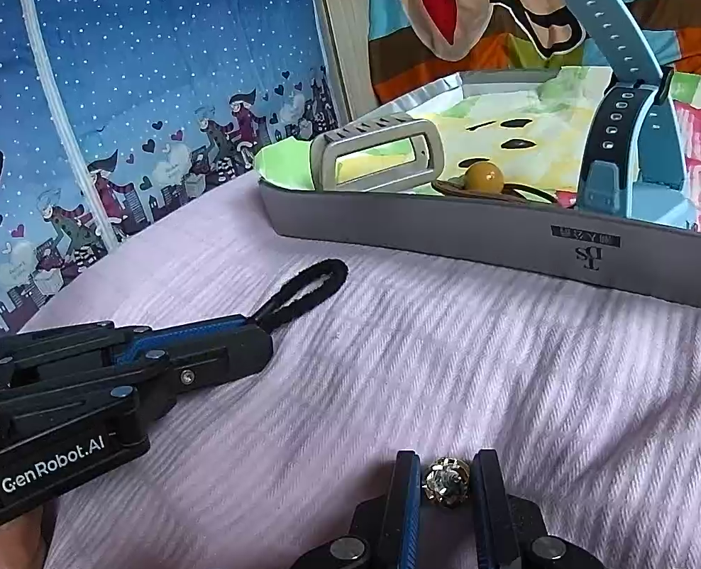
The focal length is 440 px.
[request] Verify: the point at (289, 315) has smaller depth from the camera than the point at (266, 125). (yes/no)
[reply] yes
[request] Camera distance of the point at (313, 41)? I need it in cm. No need to be exact.
[reply] 108 cm
[request] Hey, which is nearer the camera, the point at (185, 383) or the point at (111, 338)?
[reply] the point at (185, 383)
[request] Depth of the point at (96, 503) from the viewer? I need it in cm. No need to be exact.
[reply] 11 cm
[request] If I'm looking through this camera, how far away is the point at (670, 123)? I need it in cm. No need to be exact.
[reply] 13 cm
[request] How far does the point at (313, 41) sit from the point at (266, 125)? I need it in cm. No need to be exact.
[reply] 31 cm
